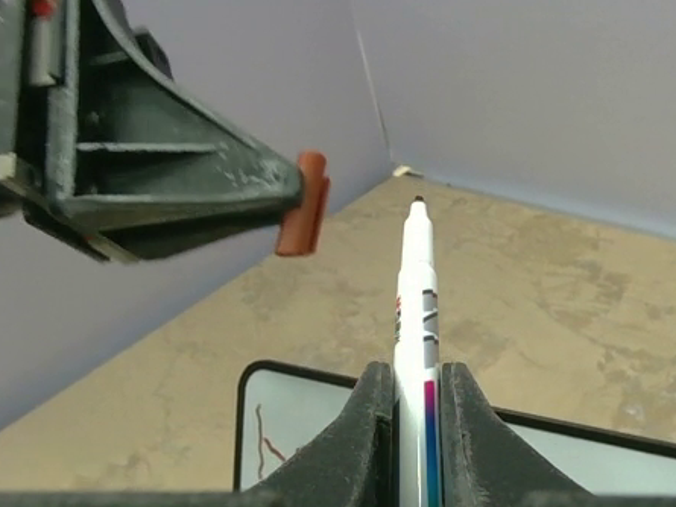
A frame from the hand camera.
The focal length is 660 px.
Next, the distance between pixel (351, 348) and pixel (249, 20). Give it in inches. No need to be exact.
approximately 17in
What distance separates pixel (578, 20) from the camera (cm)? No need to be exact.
approximately 67cm
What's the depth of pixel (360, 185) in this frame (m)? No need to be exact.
approximately 1.02m
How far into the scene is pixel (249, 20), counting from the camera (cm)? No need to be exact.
approximately 84cm
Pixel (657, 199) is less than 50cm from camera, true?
nope
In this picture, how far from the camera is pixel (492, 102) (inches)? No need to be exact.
approximately 32in
